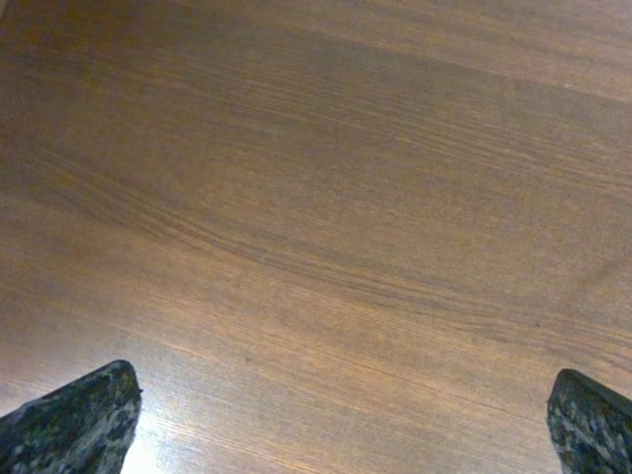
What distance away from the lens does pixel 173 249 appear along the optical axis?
0.47 metres

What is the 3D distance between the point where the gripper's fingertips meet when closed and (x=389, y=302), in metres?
0.34

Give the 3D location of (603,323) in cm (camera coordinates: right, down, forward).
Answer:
(27.7, 8.3, 38.6)

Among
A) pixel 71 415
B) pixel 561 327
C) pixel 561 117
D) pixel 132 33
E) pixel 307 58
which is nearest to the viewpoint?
pixel 71 415

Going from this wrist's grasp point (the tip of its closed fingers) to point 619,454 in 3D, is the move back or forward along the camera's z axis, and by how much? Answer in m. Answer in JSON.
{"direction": "back", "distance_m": 0.025}

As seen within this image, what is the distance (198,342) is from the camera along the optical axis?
0.45m

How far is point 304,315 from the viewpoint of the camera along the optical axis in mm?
436

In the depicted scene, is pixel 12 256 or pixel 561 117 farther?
pixel 12 256

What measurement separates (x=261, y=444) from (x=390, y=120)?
0.36m

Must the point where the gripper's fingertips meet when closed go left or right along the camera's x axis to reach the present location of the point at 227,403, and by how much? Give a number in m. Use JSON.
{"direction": "left", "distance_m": 0.095}

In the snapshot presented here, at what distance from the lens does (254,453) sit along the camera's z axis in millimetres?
421

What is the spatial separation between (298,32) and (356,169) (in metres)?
0.18

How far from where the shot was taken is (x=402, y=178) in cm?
44.5

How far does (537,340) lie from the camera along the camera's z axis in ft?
1.29

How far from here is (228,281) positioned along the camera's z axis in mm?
456

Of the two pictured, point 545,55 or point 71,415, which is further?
point 545,55

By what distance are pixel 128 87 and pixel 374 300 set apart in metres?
0.38

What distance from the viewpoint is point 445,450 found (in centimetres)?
39.1

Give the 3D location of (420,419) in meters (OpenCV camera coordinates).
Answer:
(0.101, 0.174, 0.400)

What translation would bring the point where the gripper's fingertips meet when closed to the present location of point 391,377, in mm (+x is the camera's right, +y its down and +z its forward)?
(67, 103, 316)

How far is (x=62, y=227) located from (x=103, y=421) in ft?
1.59

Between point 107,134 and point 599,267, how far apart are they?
551 mm

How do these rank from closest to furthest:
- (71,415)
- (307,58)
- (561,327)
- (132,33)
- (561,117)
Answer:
(71,415)
(561,327)
(561,117)
(307,58)
(132,33)

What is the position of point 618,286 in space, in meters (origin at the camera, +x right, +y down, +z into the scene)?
(0.294, 0.048, 0.389)

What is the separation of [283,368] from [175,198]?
0.22 metres

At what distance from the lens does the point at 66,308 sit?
0.48 metres
